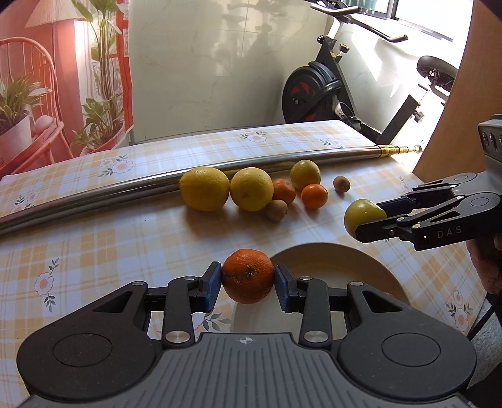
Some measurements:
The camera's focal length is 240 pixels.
Q1. Any idea how far the cream plate at (x=337, y=264) is from the big lemon at (x=204, y=187) (inches)?
A1. 6.9

Q2. How much is the width of the big lemon at (x=204, y=187) (inches)?
A2. 2.4

